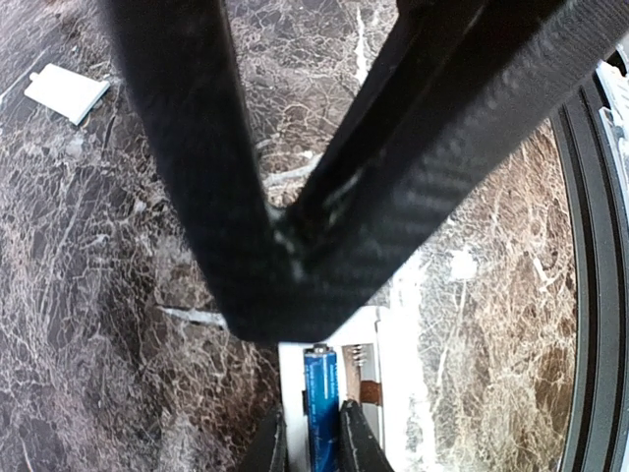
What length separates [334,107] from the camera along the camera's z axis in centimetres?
14.0

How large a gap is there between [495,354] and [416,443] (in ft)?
0.155

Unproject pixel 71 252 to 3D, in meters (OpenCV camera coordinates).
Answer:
(-0.096, 0.006, 0.115)

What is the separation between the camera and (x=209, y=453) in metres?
0.099

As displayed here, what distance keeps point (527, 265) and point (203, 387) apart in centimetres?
14.0

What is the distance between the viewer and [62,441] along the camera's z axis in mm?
93

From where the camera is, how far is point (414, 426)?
0.106 m

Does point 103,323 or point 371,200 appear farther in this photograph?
point 103,323

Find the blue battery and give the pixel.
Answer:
(319, 393)

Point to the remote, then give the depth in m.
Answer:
(370, 368), 0.097 m

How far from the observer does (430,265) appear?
12.4 centimetres

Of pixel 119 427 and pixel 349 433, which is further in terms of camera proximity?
pixel 119 427

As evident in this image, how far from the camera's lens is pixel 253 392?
107mm

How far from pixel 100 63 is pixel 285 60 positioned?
0.102 meters

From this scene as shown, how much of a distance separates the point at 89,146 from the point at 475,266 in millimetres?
176

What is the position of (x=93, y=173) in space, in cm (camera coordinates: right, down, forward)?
(-9.2, -2.8, 12.5)

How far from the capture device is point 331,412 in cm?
8.7

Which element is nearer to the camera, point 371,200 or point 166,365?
point 371,200

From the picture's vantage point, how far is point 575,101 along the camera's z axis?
6.26 inches
